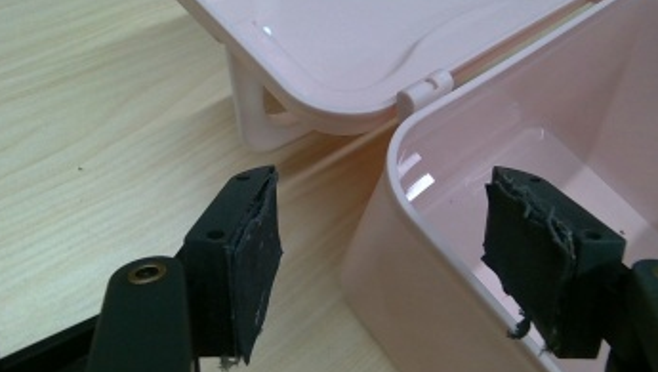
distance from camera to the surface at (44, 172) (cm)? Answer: 24.0cm.
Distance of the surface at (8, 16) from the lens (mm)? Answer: I'd say 289mm.
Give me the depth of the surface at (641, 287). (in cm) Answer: The depth is 6.1cm.
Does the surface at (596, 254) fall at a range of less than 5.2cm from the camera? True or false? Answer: False
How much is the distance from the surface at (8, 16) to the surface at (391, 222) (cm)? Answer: The distance is about 31.3cm.
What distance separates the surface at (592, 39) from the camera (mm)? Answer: The depth is 218mm.
